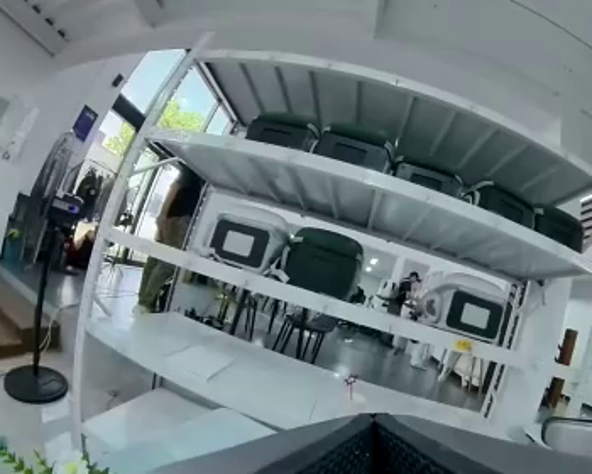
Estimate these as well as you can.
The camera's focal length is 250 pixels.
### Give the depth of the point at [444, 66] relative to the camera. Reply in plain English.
The estimated depth of the point at [444, 66] from the camera is 1.423 m.

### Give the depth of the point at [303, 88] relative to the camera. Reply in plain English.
The estimated depth of the point at [303, 88] from the camera is 1.145 m.

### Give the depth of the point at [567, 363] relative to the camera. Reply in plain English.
The estimated depth of the point at [567, 363] from the camera is 2.087 m.

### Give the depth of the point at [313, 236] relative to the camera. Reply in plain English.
The estimated depth of the point at [313, 236] from the camera is 0.981 m.

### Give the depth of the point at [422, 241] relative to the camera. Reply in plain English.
The estimated depth of the point at [422, 241] from the camera is 1.201 m.

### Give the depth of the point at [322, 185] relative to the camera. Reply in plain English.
The estimated depth of the point at [322, 185] from the camera is 1.014 m.

